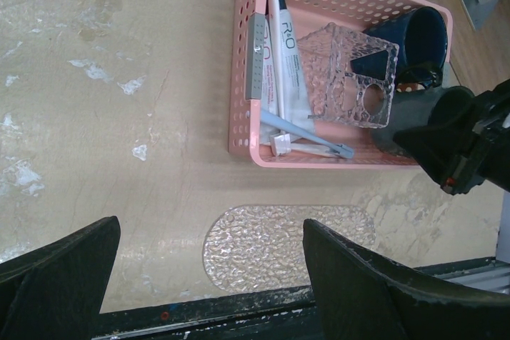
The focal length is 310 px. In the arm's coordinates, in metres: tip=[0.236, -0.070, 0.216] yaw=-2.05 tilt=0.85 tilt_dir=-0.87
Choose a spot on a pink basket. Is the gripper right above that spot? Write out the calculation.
Pink basket: at (354, 14)
Going straight down, the gripper lands at: (140, 182)
Offset right in the picture ≈ 0.276 m
Offset up in the picture ≈ 0.221 m
Picture right, in the arm's axes = (cos(yaw), sin(yaw)) = (cos(-2.05), sin(-2.05)) = (-0.461, -0.887)
Picture up, in the arm's axes = (-sin(yaw), cos(yaw)) = (0.887, -0.461)
Move = offset right × picture right + offset up × picture up = 0.276 × (-0.461, -0.887) + 0.221 × (0.887, -0.461) = (0.069, -0.347) m
New position = tip + move = (0.236, -0.070) + (0.069, -0.347) = (0.305, -0.417) m
Length of the move = √(0.069² + (-0.347)²) = 0.354 m
Lined up (within 0.02 m)? 0.354 ≥ 0.02, so no
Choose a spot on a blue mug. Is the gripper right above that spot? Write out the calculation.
Blue mug: at (416, 30)
Going straight down, the gripper lands at: (140, 182)
Offset right in the picture ≈ 0.345 m
Offset up in the picture ≈ 0.199 m
Picture right, in the arm's axes = (cos(yaw), sin(yaw)) = (cos(-2.05), sin(-2.05)) = (-0.461, -0.887)
Picture up, in the arm's axes = (-sin(yaw), cos(yaw)) = (0.887, -0.461)
Move = offset right × picture right + offset up × picture up = 0.345 × (-0.461, -0.887) + 0.199 × (0.887, -0.461) = (0.017, -0.398) m
New position = tip + move = (0.236, -0.070) + (0.017, -0.398) = (0.253, -0.468) m
Length of the move = √(0.017² + (-0.398)²) = 0.398 m
Lined up (within 0.02 m)? 0.398 ≥ 0.02, so no
